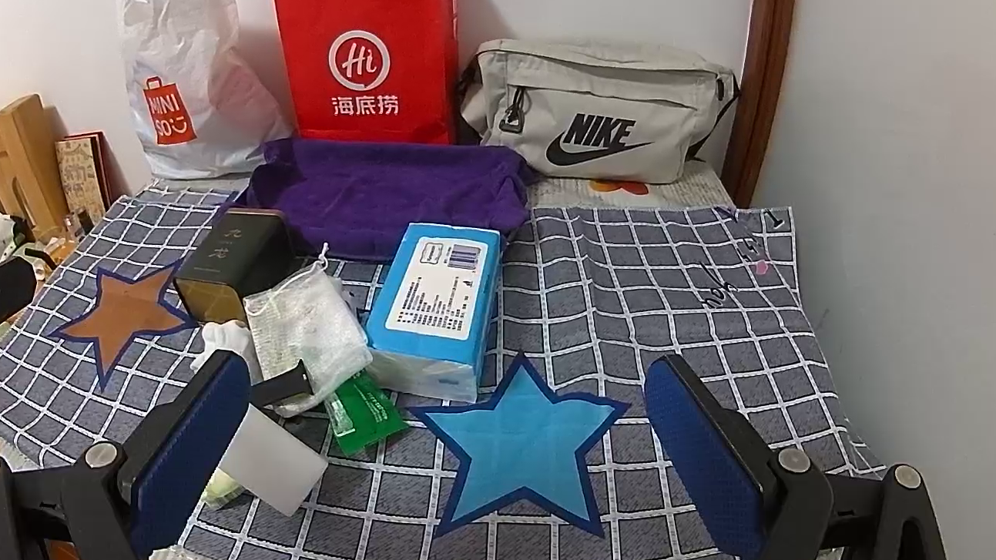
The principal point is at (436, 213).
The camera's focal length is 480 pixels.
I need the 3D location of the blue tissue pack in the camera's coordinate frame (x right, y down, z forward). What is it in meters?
(-0.015, 0.081, 0.352)

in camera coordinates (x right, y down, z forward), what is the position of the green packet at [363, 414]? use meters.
(-0.062, 0.141, 0.322)

